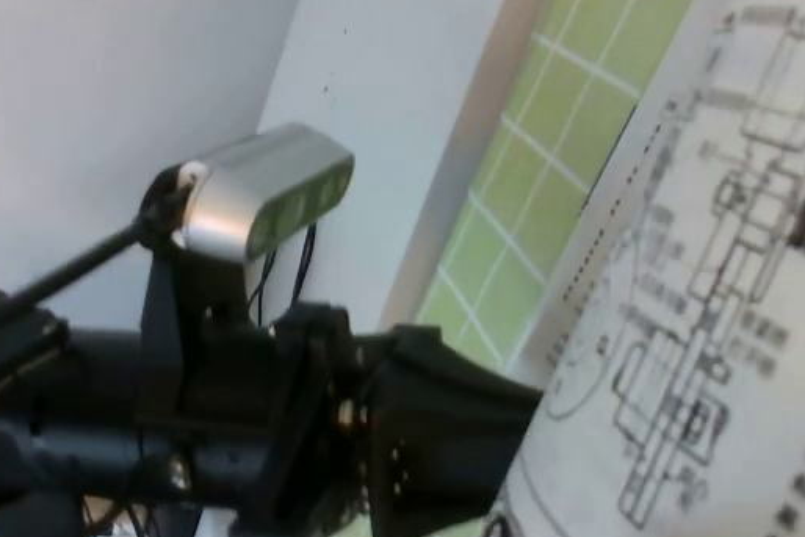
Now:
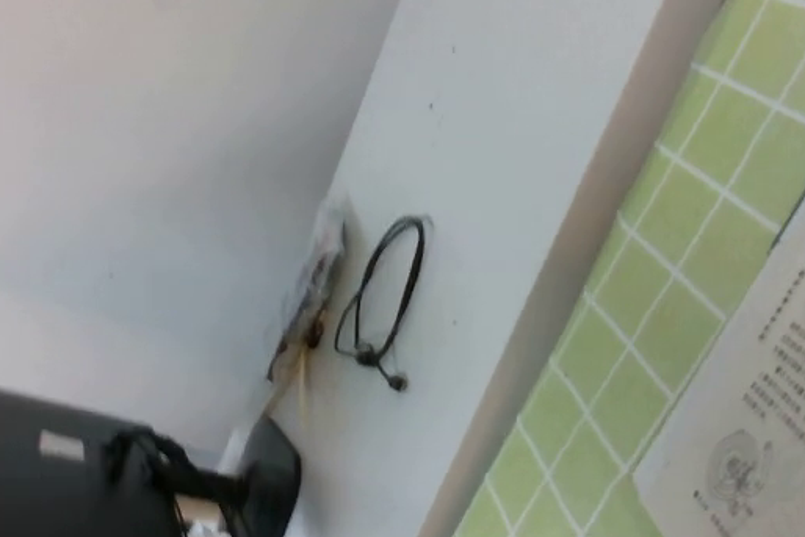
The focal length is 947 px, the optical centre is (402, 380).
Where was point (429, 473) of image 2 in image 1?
hidden
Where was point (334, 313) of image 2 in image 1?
hidden
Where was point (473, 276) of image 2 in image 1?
[355, 261]
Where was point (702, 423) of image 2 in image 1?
hidden
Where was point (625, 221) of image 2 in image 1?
[474, 195]
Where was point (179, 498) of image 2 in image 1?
[90, 501]
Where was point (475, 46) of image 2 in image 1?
[363, 33]
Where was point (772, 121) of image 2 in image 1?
[589, 85]
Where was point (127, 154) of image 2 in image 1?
[50, 158]
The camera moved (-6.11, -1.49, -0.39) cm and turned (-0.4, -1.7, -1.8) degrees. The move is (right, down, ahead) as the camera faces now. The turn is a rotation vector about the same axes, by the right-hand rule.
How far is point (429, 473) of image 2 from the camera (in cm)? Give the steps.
Same point in image 1: hidden, so can't triangulate
Depth ≈ 64.7 cm
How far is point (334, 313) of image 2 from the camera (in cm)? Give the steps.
Same point in image 1: hidden, so can't triangulate
Depth ≈ 99.8 cm
